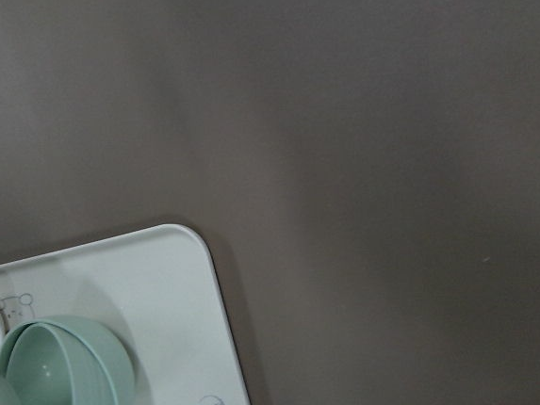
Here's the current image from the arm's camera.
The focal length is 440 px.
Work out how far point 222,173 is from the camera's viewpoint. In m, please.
0.349 meters
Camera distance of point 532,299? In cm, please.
28.8 centimeters
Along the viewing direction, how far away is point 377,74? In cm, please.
30.0 centimeters
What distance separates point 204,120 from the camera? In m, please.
0.348 meters
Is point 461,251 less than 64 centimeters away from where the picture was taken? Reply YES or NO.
YES
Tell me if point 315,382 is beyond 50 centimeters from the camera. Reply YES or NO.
NO
